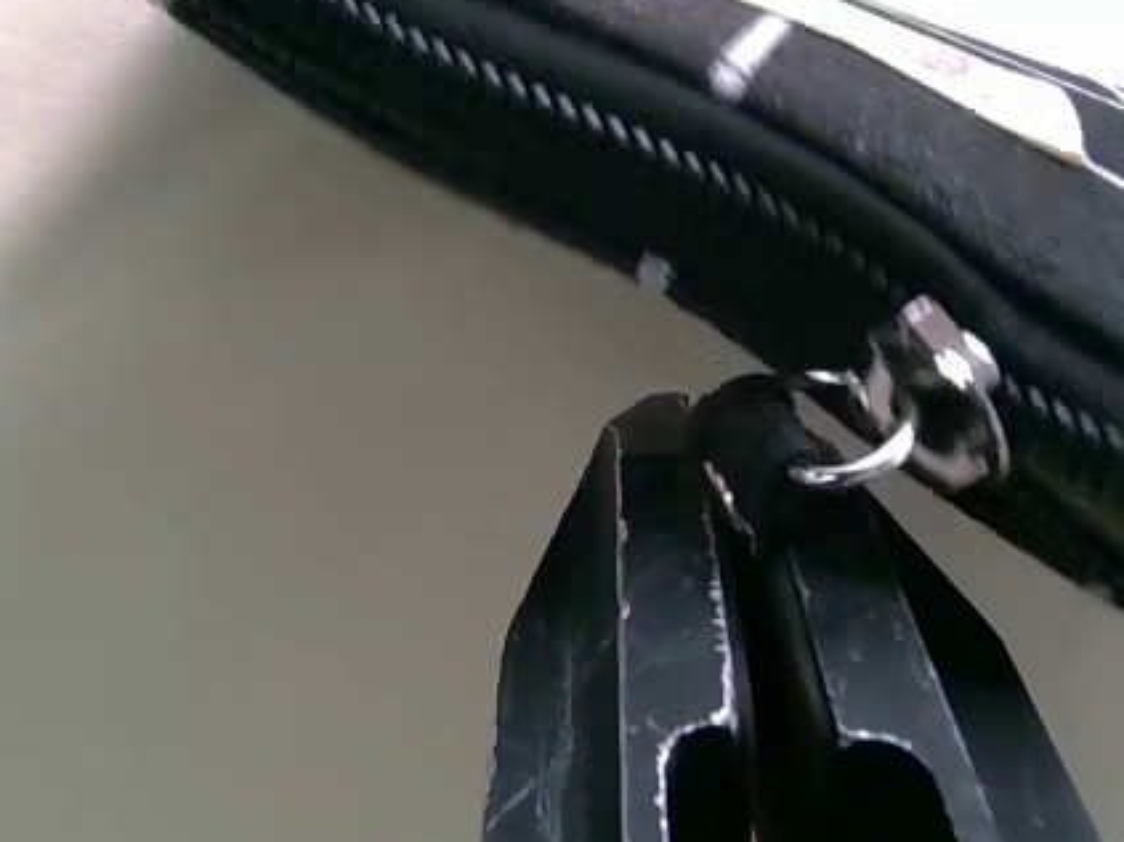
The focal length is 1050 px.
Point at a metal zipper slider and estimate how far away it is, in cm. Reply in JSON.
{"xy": [928, 381], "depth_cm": 6.8}
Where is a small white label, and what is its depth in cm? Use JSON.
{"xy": [1027, 107], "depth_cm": 9.1}
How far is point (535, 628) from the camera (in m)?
0.07
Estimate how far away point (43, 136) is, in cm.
16.6
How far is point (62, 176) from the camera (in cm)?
16.3
